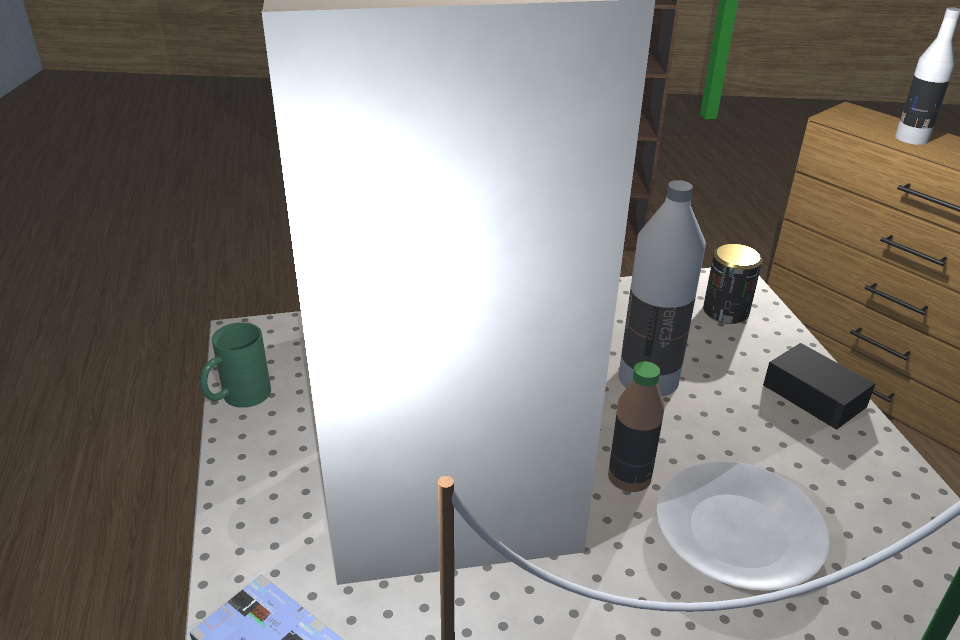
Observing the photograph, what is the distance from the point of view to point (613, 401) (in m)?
1.200

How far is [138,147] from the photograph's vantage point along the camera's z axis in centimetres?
361.3

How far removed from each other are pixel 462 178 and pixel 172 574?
1462mm

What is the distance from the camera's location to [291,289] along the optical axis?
272.9 cm

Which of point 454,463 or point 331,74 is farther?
point 454,463

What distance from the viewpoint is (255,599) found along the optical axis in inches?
34.61

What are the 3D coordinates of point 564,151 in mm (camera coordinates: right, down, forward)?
(68, -136, 683)

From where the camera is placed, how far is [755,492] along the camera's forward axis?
1.050 m

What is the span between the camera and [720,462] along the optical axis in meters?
1.075

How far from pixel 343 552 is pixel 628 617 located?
0.314 metres

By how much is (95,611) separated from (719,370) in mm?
1346

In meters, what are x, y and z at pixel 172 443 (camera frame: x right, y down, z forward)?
(-0.778, 0.312, 2.143)

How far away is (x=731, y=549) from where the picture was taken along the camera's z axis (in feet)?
3.221

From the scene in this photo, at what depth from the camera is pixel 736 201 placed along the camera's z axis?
3278 mm

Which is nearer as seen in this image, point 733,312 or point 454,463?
point 454,463

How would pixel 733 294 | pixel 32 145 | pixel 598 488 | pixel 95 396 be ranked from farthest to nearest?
1. pixel 32 145
2. pixel 95 396
3. pixel 733 294
4. pixel 598 488

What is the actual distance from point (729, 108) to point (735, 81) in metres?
0.194
